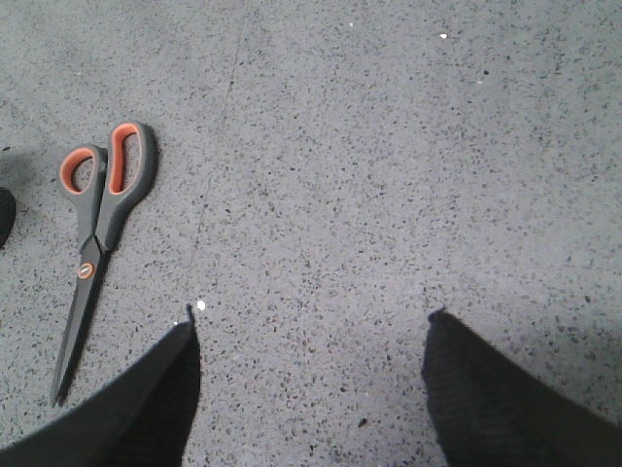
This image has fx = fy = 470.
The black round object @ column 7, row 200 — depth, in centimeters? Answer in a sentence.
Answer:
The black round object @ column 7, row 200 appears at a camera distance of 36.4 cm.
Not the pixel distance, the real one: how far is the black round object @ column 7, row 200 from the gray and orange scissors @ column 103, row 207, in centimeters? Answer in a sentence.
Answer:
In the real scene, the black round object @ column 7, row 200 and the gray and orange scissors @ column 103, row 207 are separated by 9.7 cm, point to point.
